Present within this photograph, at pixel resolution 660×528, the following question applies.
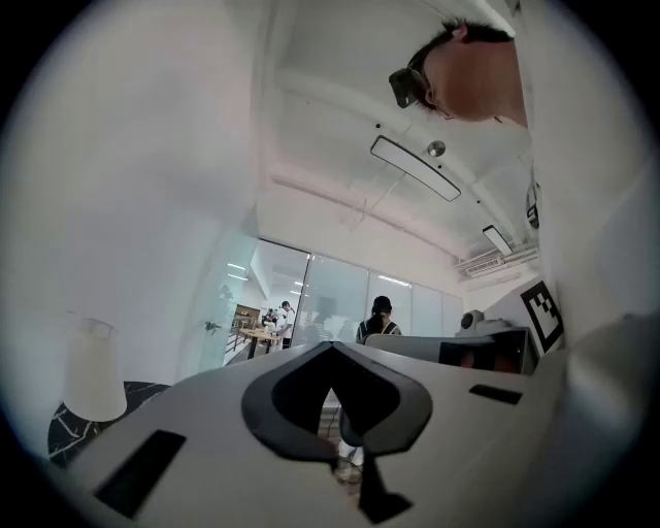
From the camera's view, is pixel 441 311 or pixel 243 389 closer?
pixel 243 389

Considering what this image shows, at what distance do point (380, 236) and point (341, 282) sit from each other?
1.27 meters

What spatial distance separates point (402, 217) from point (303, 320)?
8.627ft

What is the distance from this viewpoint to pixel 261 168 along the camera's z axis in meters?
2.16

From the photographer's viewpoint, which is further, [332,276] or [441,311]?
[441,311]

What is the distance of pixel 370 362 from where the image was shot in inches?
2.94

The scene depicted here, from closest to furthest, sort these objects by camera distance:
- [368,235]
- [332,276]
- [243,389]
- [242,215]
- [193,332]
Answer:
[243,389] < [193,332] < [242,215] < [332,276] < [368,235]

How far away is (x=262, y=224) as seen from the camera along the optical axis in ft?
7.98

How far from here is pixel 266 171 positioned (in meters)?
2.31

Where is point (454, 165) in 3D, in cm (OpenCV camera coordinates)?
(174.2, -138.5, 159.3)

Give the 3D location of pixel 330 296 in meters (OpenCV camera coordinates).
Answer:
(0.022, 0.504, 2.428)

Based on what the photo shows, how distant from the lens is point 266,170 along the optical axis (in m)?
2.29

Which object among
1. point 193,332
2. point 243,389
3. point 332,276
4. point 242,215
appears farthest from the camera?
point 332,276

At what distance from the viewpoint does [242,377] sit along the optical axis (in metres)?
0.06

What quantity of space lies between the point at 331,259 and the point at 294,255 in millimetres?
634

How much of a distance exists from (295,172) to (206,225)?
77.28 inches

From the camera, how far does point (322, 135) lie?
68.86 inches

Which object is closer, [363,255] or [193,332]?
[193,332]

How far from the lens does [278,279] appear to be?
2.71m

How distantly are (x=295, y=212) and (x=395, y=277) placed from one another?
223.0 cm

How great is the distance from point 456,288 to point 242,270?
15.425ft

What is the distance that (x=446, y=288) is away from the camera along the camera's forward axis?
10.545ft

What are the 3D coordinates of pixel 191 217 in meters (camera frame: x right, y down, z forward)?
(-0.859, -0.298, 0.759)
